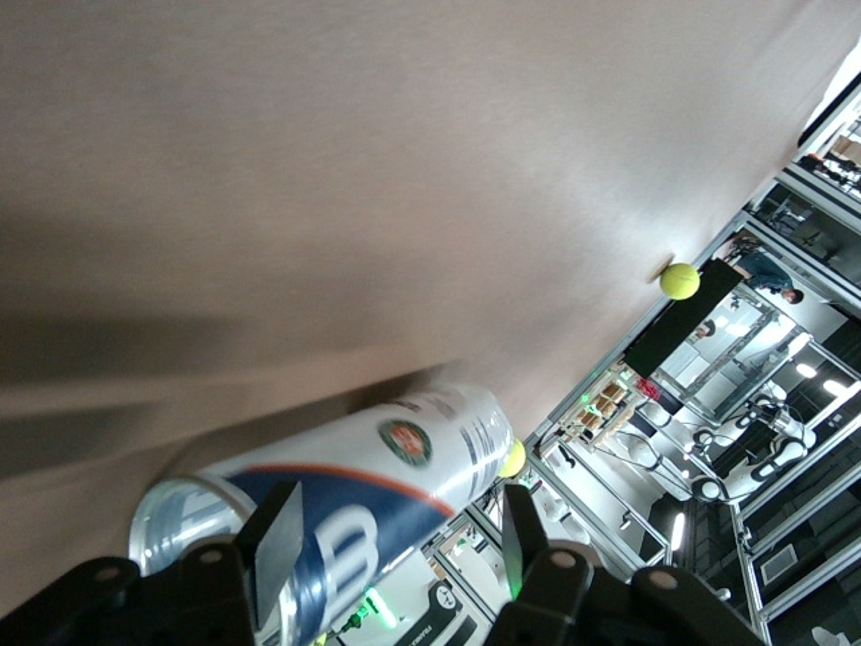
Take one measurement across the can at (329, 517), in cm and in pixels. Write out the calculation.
True span: about 6.5 cm
Opposite edges: (299, 434), (358, 598)
Span in pixels = sqrt((358 - 299)^2 + (598 - 434)^2) = 174 px
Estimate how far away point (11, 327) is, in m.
0.10
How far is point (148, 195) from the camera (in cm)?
9.9
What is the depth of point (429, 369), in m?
0.32
